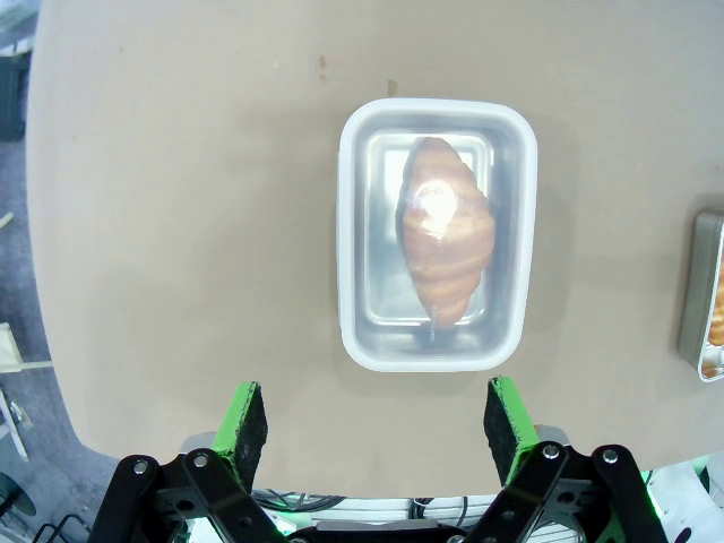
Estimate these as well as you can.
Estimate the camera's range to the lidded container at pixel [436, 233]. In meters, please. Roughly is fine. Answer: I'd say 0.28 meters.
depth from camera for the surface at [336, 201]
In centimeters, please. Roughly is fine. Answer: Around 32 centimeters.
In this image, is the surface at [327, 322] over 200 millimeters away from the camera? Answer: yes
